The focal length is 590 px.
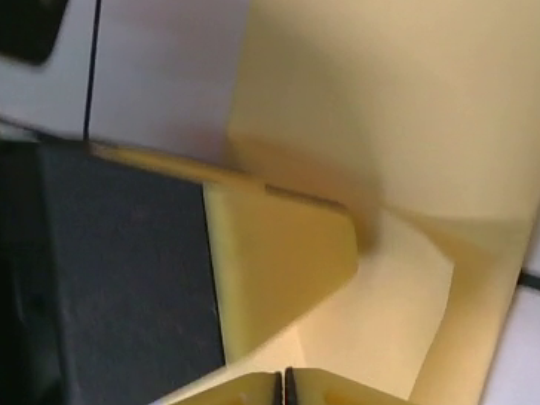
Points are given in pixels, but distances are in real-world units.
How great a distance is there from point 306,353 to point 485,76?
87 millimetres

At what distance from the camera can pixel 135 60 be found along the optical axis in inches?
8.20

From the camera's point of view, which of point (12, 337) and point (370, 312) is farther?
point (370, 312)

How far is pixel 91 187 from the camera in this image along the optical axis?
0.115m

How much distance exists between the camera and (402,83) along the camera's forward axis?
0.140m

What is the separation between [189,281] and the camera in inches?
4.49

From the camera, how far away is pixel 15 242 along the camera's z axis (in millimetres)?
122

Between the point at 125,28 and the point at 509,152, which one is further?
the point at 125,28

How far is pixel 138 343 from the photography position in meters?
0.116

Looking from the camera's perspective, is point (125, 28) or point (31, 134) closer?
point (125, 28)

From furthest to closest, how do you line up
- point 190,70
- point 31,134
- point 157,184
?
point 31,134
point 190,70
point 157,184

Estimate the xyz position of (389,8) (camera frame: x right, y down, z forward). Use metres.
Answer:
(0.029, -0.048, 0.142)

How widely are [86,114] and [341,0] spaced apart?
0.123 meters

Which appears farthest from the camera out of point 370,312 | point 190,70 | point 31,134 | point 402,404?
point 31,134

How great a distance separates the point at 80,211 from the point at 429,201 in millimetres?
78

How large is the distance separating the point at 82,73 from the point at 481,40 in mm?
161

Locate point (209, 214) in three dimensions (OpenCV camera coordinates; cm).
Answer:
(-1.2, 0.2, 11.3)

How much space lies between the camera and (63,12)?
0.145 metres

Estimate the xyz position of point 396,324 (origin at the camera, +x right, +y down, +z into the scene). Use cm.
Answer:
(3.1, 3.0, 14.5)

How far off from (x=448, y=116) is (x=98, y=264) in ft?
0.272

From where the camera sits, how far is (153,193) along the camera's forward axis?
114 mm

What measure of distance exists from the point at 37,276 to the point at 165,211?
0.104ft

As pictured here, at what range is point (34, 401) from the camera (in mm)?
126
